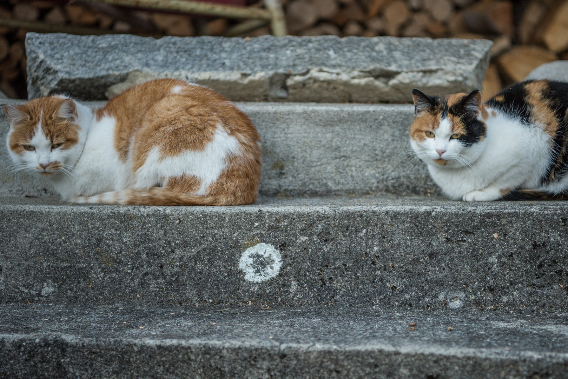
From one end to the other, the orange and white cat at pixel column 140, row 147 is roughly 15.4 in.
